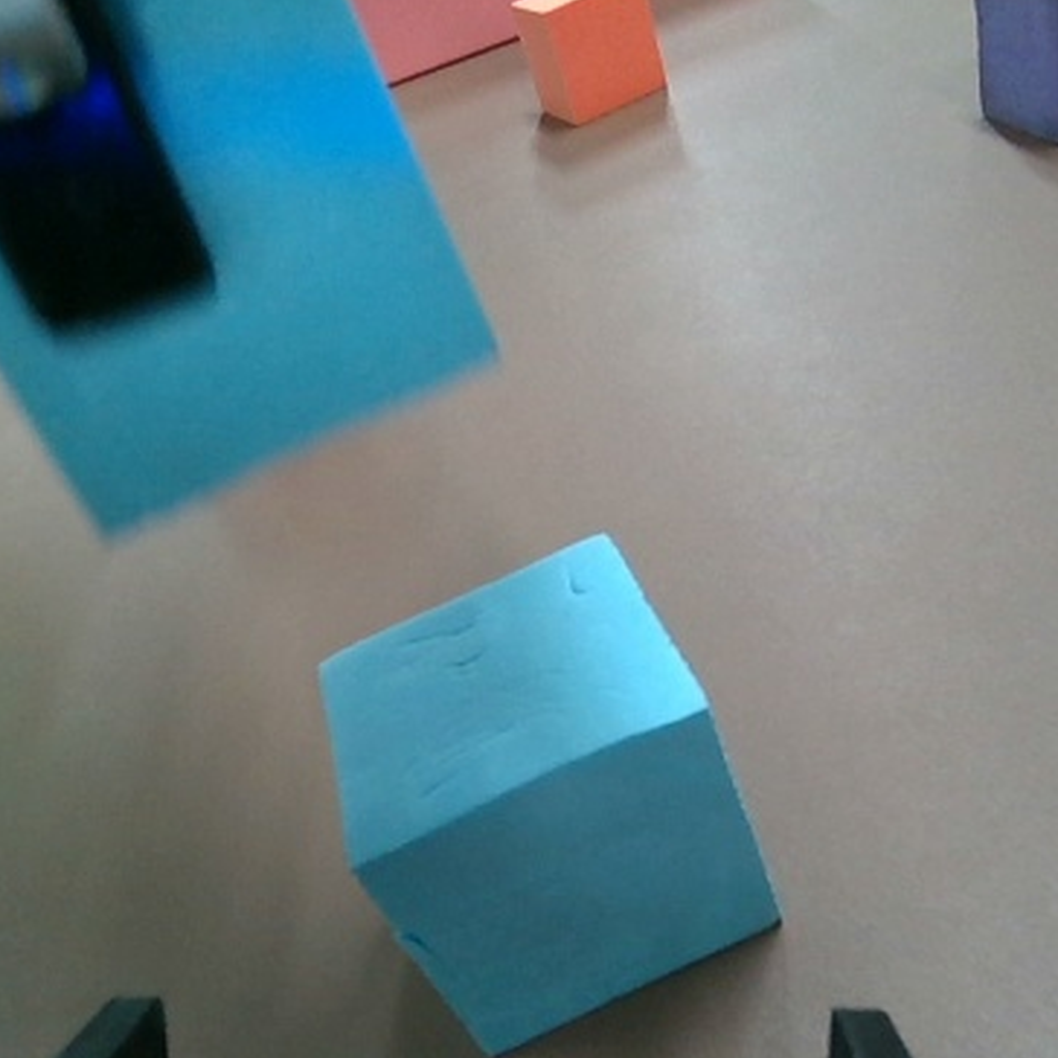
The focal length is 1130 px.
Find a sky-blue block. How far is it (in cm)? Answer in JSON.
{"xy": [547, 826], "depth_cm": 18.4}
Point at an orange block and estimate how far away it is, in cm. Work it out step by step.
Position in the image: (585, 27)
Opposite edges: (529, 64), (651, 25)
Apparent size = sqrt((651 - 529)^2 + (64 - 25)^2) = 128 px
True size ≈ 7.5 cm
Depth = focal length * true size / apparent size = 1130 * 7.5 / 128 = 66.2 cm
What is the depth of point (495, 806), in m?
0.179
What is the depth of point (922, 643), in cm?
26.0
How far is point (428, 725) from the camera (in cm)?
19.7
